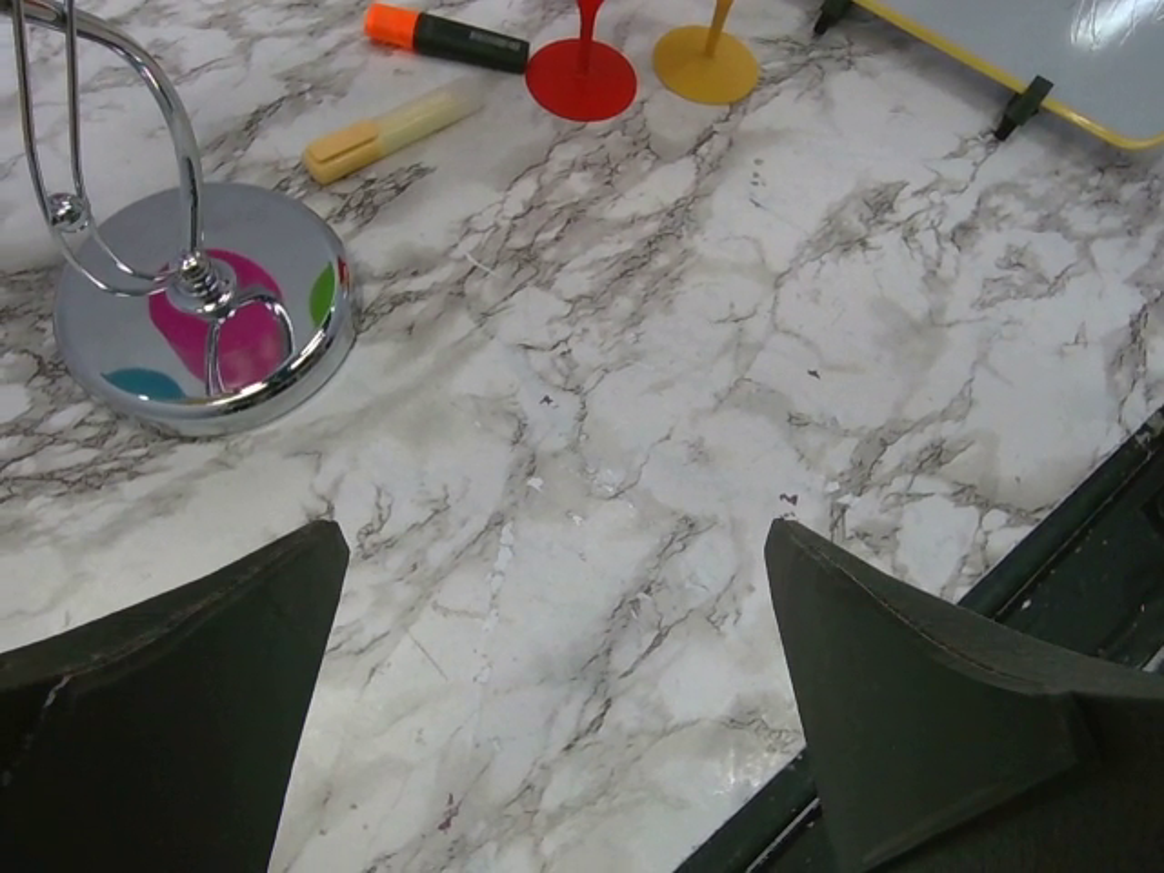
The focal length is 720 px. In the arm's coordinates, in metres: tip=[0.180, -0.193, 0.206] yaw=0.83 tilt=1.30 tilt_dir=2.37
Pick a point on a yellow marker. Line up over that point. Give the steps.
Yellow marker: pixel (341, 153)
Going straight down, the gripper lands at: (525, 663)
Gap right in the image ≈ -0.118 m
Gap up in the image ≈ 0.278 m
Image right, in the arm's axes = (cos(yaw), sin(yaw)) = (cos(0.83), sin(0.83)) = (0.675, 0.738)
Image up, in the arm's axes = (-sin(yaw), cos(yaw)) = (-0.738, 0.675)
Move = gap right · image right + gap up · image up = -0.118 · (0.675, 0.738) + 0.278 · (-0.738, 0.675) = (-0.285, 0.101) m
New position = tip + move = (0.180, -0.193) + (-0.285, 0.101) = (-0.105, -0.092) m
Length of the move = √((-0.285)² + 0.101²) = 0.302 m
Already lined up (within 0.02 m)? 0.302 ≥ 0.02, so no
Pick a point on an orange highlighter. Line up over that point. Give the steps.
Orange highlighter: pixel (402, 28)
Going straight down, the gripper lands at: (525, 663)
Gap right in the image ≈ -0.095 m
Gap up in the image ≈ 0.389 m
Image right, in the arm's axes = (cos(yaw), sin(yaw)) = (cos(0.83), sin(0.83)) = (0.675, 0.738)
Image up, in the arm's axes = (-sin(yaw), cos(yaw)) = (-0.738, 0.675)
Move = gap right · image right + gap up · image up = -0.095 · (0.675, 0.738) + 0.389 · (-0.738, 0.675) = (-0.351, 0.192) m
New position = tip + move = (0.180, -0.193) + (-0.351, 0.192) = (-0.171, -0.001) m
Length of the move = √((-0.351)² + 0.192²) = 0.400 m
Already lined up (within 0.02 m)? 0.400 ≥ 0.02, so no
